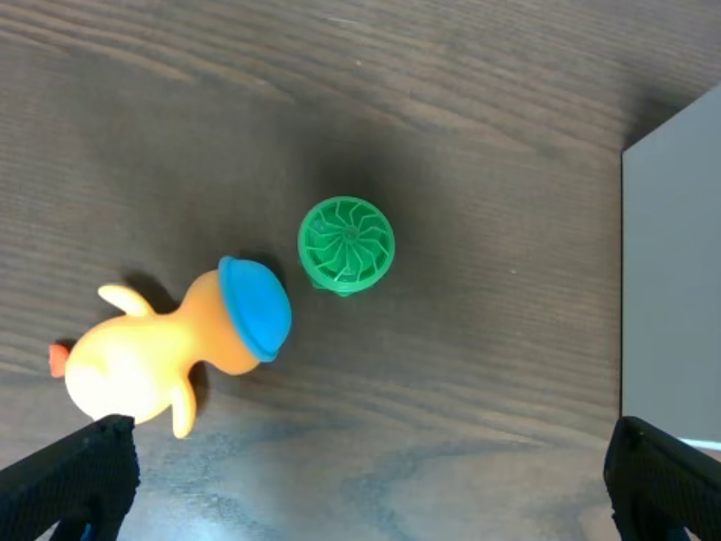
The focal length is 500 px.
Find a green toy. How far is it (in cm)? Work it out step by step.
Pixel: (346, 237)
Opposite edges: (324, 201), (368, 288)
Size in the image = sqrt((368 - 324)^2 + (288 - 201)^2) = 97 px
Actual size ≈ 5.2 cm
Depth = focal length * actual size / size in the image = 500 * 5.2 / 97 = 26.8 cm
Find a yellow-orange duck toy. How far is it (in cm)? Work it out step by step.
Pixel: (126, 365)
Opposite edges: (85, 412), (255, 263)
Size in the image = sqrt((255 - 85)^2 + (412 - 263)^2) = 226 px
Actual size ≈ 9.7 cm
Depth = focal length * actual size / size in the image = 500 * 9.7 / 226 = 21.5 cm
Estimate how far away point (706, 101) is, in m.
0.267
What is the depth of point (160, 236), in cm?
27.1
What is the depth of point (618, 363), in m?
0.299
